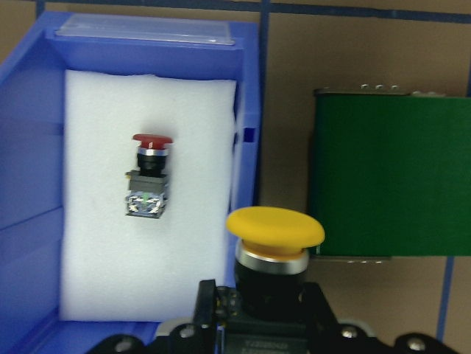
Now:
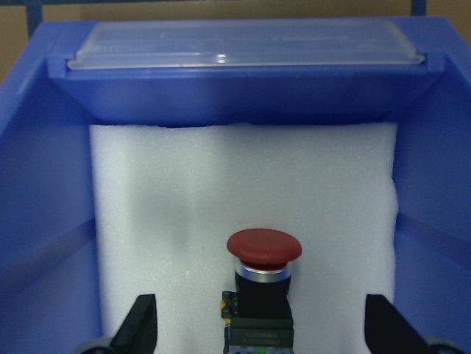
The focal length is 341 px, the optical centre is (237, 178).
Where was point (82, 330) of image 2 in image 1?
[51, 178]
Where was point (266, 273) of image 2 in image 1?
[151, 151]
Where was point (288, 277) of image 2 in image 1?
[165, 156]
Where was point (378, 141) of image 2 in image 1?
[224, 91]
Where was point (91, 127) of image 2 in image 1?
[66, 70]
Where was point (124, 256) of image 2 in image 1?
[79, 145]
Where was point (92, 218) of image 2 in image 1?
[62, 123]
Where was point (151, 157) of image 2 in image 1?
[98, 90]
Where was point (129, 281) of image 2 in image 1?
[80, 160]
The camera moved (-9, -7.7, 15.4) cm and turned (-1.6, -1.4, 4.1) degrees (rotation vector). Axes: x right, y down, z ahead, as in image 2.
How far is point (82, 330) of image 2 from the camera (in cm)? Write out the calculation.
Same point in image 1: (51, 178)
Lens distortion: small
Corrected for the turn = (51, 178) rotated by (1.6, 1.4, -4.1) degrees = (62, 181)
Shift in y = 181 - 330 = -149 px
Pixels from centre = 181 - 178 = 3 px
Depth = (focal length × move down - pixels from centre × move ahead) / shift = (341 × (-7.7) - 3 × 15.4) / (-149) = (-2625.7 - 46.2) / (-149) = -2671.9 / (-149) = 17.9 cm
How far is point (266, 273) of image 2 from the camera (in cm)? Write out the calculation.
Same point in image 1: (151, 151)
Lens distortion: small
Corrected for the turn = (151, 151) rotated by (1.6, 1.4, -4.1) degrees = (158, 147)
Shift in y = 147 - 273 = -126 px
Pixels from centre = 147 - 178 = -31 px
Depth = (focal length × move down - pixels from centre × move ahead) / shift = (341 × (-7.7) - (-31) × 15.4) / (-126) = (-2625.7 - (-477.4)) / (-126) = -2148.3 / (-126) = 17.1 cm
